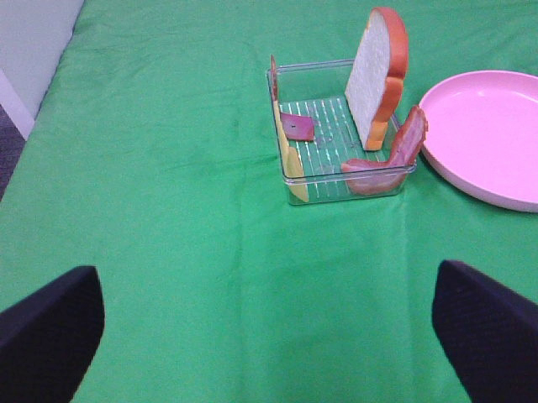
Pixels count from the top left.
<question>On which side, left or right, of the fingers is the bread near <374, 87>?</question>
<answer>Right</answer>
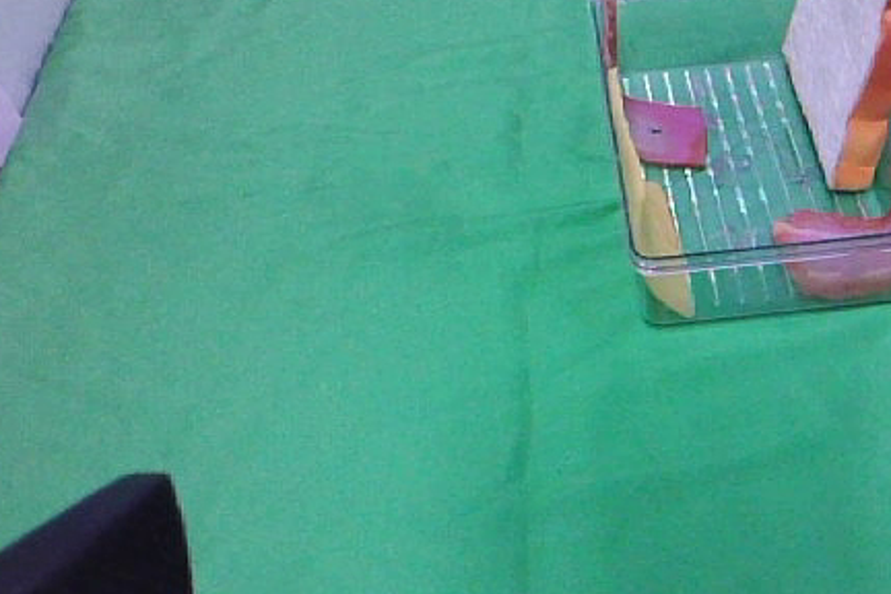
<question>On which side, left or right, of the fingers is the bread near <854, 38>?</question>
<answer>Right</answer>
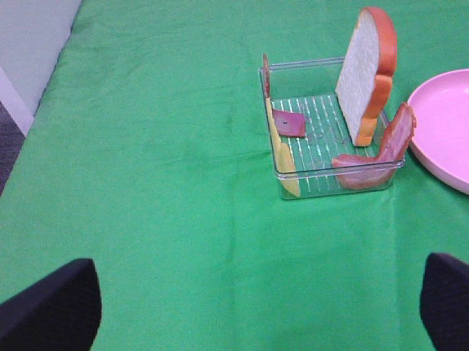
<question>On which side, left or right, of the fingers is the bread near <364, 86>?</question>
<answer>Right</answer>
